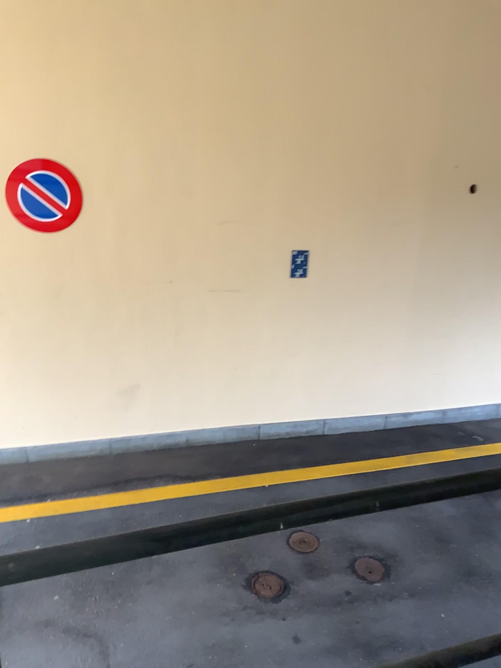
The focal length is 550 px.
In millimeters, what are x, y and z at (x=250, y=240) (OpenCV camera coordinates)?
(8, -672, 4285)

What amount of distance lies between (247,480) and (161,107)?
2844 mm

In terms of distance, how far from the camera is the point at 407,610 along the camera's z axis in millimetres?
3088

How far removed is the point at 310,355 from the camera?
15.5 feet

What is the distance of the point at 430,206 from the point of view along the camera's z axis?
456 centimetres

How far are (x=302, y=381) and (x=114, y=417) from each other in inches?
63.0

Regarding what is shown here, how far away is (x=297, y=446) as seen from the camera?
4.77 metres

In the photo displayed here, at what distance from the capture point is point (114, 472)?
4.28 metres

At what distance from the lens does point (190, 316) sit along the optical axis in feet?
14.3

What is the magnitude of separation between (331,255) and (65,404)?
95.3 inches

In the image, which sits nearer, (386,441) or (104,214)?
(104,214)

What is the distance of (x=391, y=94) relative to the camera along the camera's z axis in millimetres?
4195

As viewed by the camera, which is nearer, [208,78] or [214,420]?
[208,78]

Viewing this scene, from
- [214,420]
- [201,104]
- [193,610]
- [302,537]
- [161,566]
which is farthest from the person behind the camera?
[214,420]

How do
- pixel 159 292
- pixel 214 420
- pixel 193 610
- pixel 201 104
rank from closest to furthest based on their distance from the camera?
pixel 193 610 → pixel 201 104 → pixel 159 292 → pixel 214 420

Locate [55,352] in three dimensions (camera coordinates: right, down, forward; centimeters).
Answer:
(-147, 19, 417)

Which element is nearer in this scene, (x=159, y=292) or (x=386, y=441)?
(x=159, y=292)

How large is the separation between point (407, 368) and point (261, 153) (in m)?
2.28

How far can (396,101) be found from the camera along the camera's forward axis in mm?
4219

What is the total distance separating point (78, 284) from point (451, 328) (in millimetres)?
3196

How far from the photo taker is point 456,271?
15.7ft

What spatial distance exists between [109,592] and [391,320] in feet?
10.0

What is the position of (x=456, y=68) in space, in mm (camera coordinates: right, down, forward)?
(1606, -2006, 4281)
